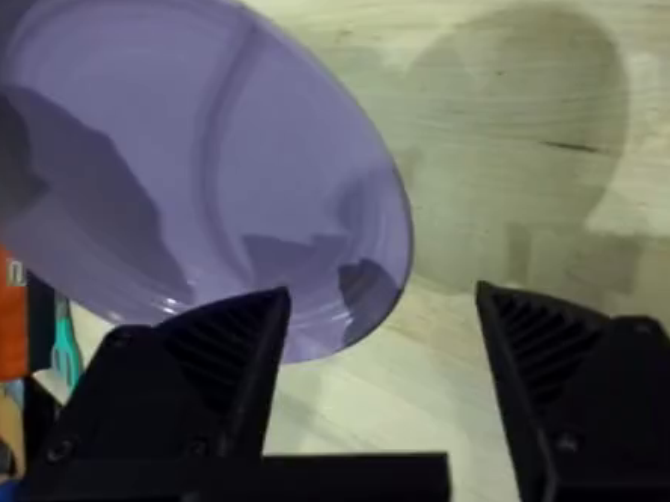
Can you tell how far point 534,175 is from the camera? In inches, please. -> 11.5 inches
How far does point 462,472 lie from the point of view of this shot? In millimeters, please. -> 351 millimeters
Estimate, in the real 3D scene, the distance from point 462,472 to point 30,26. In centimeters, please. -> 32.6 centimeters
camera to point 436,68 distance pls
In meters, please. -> 0.325 meters
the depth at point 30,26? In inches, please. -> 6.8 inches
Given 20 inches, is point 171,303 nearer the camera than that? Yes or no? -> Yes
